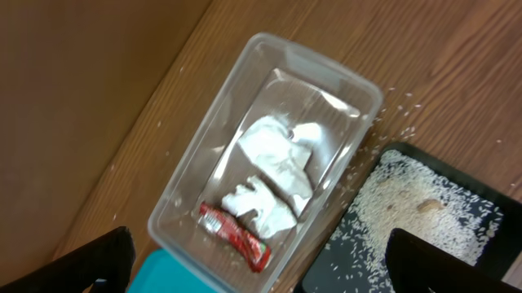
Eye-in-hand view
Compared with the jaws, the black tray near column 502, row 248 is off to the right.
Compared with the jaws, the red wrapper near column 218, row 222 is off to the left.
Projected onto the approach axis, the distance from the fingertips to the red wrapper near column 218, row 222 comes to 26.1 centimetres.
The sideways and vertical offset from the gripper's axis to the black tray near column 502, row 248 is 30.3 centimetres right and 18.2 centimetres down.
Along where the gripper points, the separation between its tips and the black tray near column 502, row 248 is 17.5 centimetres.
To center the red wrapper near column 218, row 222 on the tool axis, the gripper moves 6.6 centimetres left and 21.7 centimetres down.
